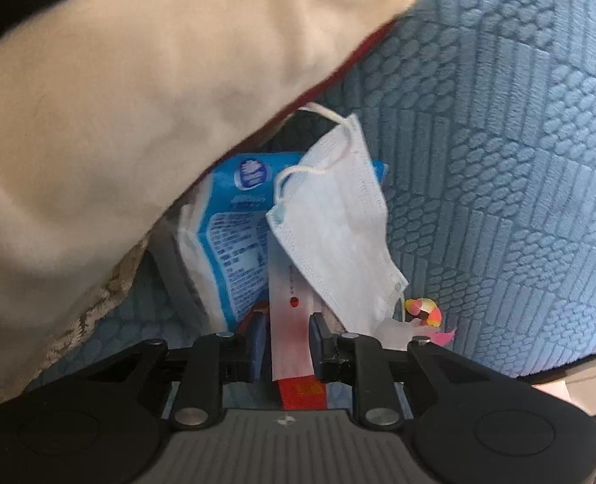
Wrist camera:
### Which is the closer of the two, the surface at (x=250, y=437) or the surface at (x=225, y=248)?
1. the surface at (x=250, y=437) 2. the surface at (x=225, y=248)
1. the surface at (x=250, y=437)

### Is the surface at (x=492, y=386) less than 1 in out from the lens?
1. No 2. Yes
1. No

### In three-dimensional space, how far apart are the surface at (x=193, y=408) and the surface at (x=492, y=386)?
1. 3 in 2. 1 in
1. 3 in

### In terms of distance from the camera, does the surface at (x=158, y=220) exceed the surface at (x=193, y=408)?
1. Yes 2. No
1. Yes

### Would you say the surface at (x=300, y=391) is behind the surface at (x=85, y=343), depth-wise, from the camera's view?
1. Yes 2. No
1. Yes

### Not the pixel distance, the real one: how far is the surface at (x=158, y=220) from the surface at (x=85, y=343)?
1. 6 in 2. 3 in
2. 3 in

